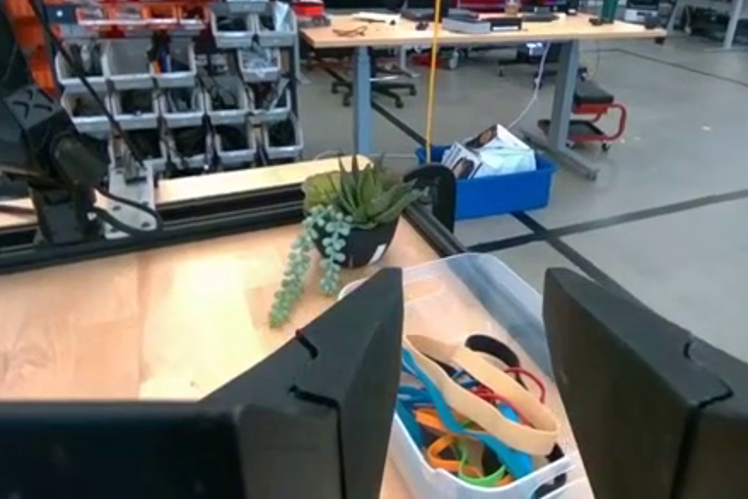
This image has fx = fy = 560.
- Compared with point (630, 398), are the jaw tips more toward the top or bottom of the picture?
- The jaw tips are nearer the top of the picture than point (630, 398).
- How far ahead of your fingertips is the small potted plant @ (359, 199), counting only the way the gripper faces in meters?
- Estimated 0.403 meters.
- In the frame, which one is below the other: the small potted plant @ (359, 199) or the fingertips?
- The fingertips appear below the small potted plant @ (359, 199) in the frame.
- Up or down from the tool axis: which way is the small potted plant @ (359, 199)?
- Go down.
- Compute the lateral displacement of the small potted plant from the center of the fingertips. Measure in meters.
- My estimate is 0.068 meters left.
